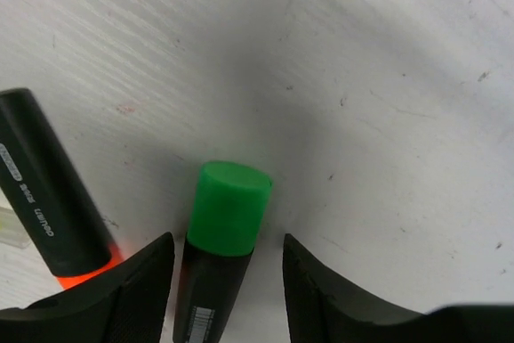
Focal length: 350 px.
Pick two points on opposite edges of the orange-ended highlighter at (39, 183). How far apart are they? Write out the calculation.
Physical size ≈ 2.6 cm
Endpoints: (9, 201), (71, 165)
Size in pixels = √((71 - 9)² + (201 - 165)²) = 72 px
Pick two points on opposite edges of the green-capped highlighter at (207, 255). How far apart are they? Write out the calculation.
Physical size ≈ 2.6 cm
Endpoints: (184, 250), (247, 264)
Size in pixels = √((247 - 184)² + (264 - 250)²) = 65 px
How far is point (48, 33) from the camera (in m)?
0.108
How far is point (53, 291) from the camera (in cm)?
17.3
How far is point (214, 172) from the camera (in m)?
0.122
